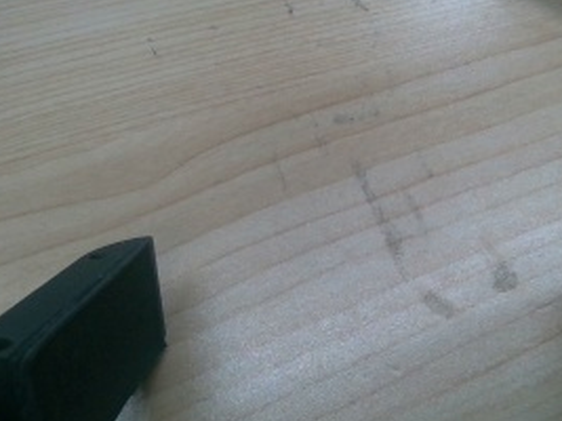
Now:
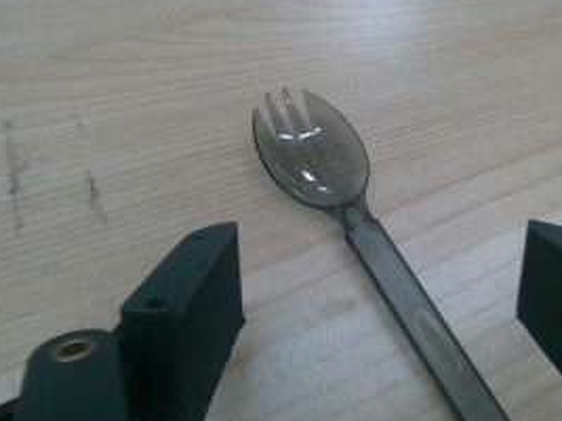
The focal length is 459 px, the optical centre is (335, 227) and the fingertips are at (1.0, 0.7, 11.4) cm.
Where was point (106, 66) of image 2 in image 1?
out of view
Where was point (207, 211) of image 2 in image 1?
[458, 5]
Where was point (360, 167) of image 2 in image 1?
out of view
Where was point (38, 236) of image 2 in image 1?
[310, 18]
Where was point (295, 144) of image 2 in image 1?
out of view
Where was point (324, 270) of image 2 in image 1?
out of view
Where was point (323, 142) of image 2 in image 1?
out of view
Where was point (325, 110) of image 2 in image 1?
out of view
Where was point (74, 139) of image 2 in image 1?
out of view
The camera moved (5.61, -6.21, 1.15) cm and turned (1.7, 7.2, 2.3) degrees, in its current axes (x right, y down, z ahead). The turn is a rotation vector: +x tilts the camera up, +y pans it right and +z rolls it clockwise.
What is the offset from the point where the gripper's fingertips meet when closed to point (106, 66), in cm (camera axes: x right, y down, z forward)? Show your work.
Same point in image 1: out of view, so can't triangulate
Estimated depth ≈ 16.1 cm
Right of the camera = (x − centre x) × depth ÷ focal length = (106 − 335) × 16.1 ÷ 459 = -8.0 cm
Down from the camera = (y − centre y) × depth ÷ focal length = (66 − 227) × 16.1 ÷ 459 = -5.6 cm
Offset = (right, down, depth) − fingertips = (-8.0, -5.6, 16.1) − (1.0, 0.7, 11.4) = (-9.0, -6.3, 4.7) cm
Between the fingers? no
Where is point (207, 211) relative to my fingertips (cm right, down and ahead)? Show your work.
Same point in image 1: (458, 5)
Lens distortion: small
Corrected for the turn = (458, 5) rotated by (-1.7, -7.2, -2.3) degrees = (388, 23)
Parallax in y = 23 − 211 = -188 px
Pixels from centre = 23 − 227 = -204 px
Depth = (focal length × move down − pixels from centre × move ahead) ÷ parallax = (459 × (-6.21) − (-204) × 1.15) ÷ (-188) = (-2850.39 − (-234.6)) ÷ (-188) = -2615.79 ÷ (-188) = 13.9 cm
Right of the camera = (x − centre x) × depth ÷ focal length = (207 − 335) × 13.9 ÷ 459 = -3.9 cm
Down from the camera = (y − centre y) × depth ÷ focal length = (211 − 227) × 13.9 ÷ 459 = -0.5 cm
Offset = (right, down, depth) − fingertips = (-3.9, -0.5, 13.9) − (1.0, 0.7, 11.4) = (-4.9, -1.2, 2.5) cm
Between the fingers? no
